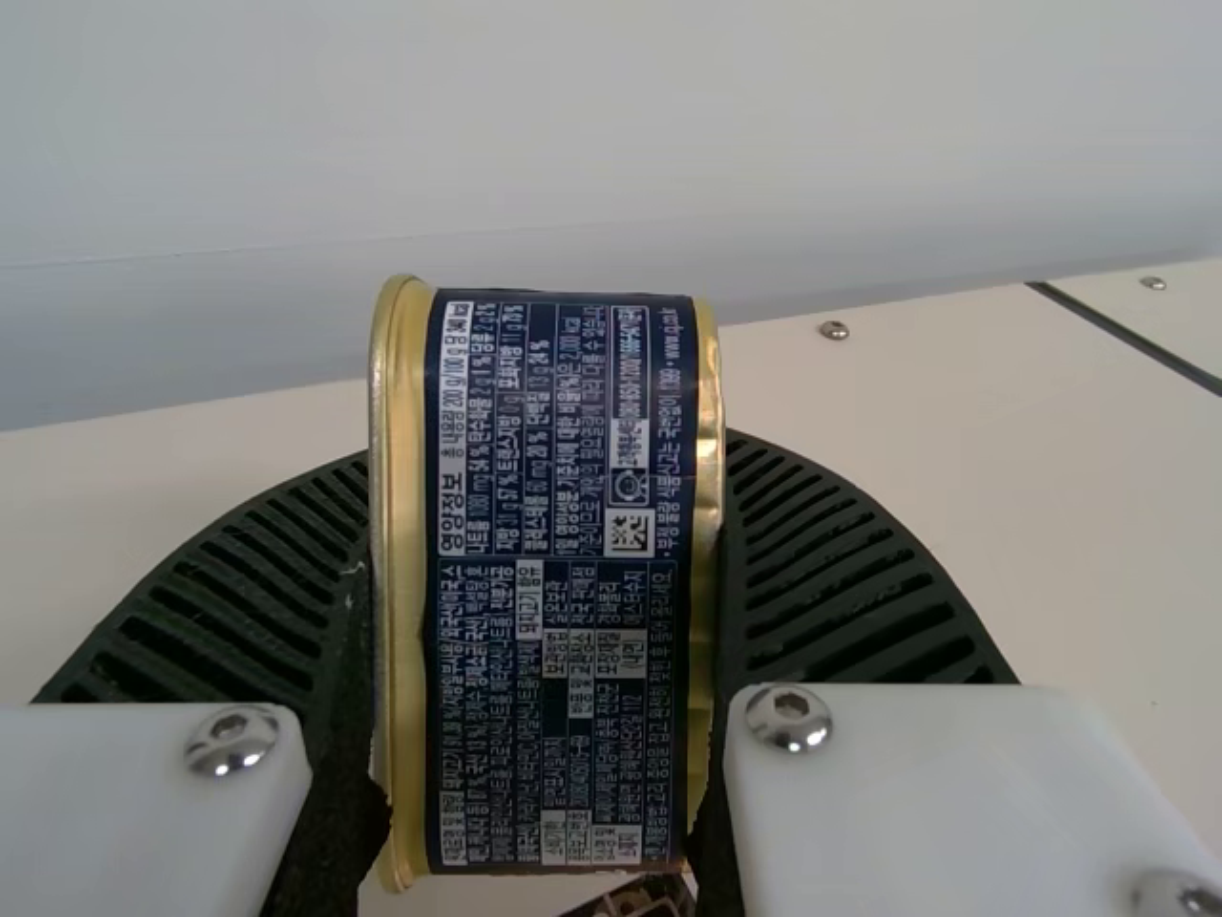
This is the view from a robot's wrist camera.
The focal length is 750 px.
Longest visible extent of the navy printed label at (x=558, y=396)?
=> 81 millimeters
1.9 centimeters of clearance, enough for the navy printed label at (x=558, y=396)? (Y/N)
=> N
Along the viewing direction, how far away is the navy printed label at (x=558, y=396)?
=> 99 millimeters
